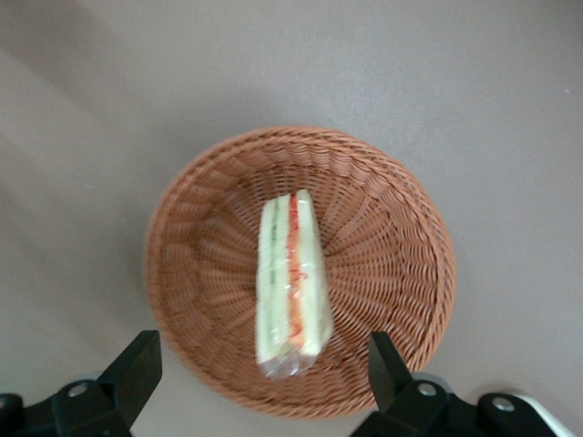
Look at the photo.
1. Please tell me the depth of the round reddish-brown wicker basket at (392,236) as seen from the camera.
[a] 697 millimetres
[b] 1392 millimetres
[c] 349 millimetres
[d] 2779 millimetres
[c]
2. What is the direct line distance between the plastic-wrapped sandwich at (291,281) and the round reddish-brown wicker basket at (392,236)?
[a] 123 millimetres
[b] 264 millimetres
[a]
3. Which is at less depth: the plastic-wrapped sandwich at (291,281) or the surface at (256,177)?
[a] the surface at (256,177)
[b] the plastic-wrapped sandwich at (291,281)
[b]
